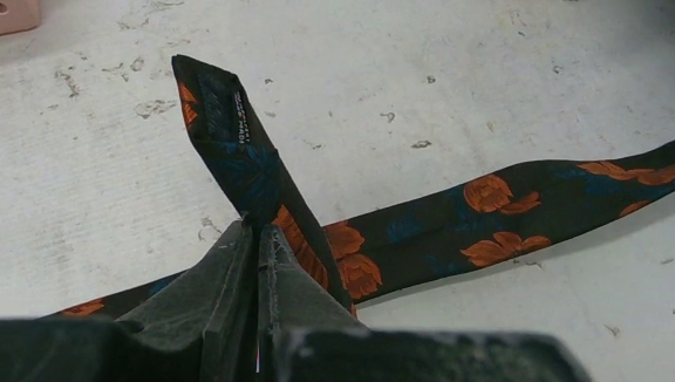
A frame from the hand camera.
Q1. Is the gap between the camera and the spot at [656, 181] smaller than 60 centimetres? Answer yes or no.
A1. Yes.

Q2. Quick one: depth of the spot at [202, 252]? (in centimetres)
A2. 24.1 centimetres.

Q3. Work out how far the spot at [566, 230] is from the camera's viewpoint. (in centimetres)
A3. 26.6 centimetres.

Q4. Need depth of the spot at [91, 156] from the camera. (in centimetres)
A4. 25.2 centimetres.

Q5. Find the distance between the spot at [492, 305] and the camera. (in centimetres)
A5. 25.1 centimetres.

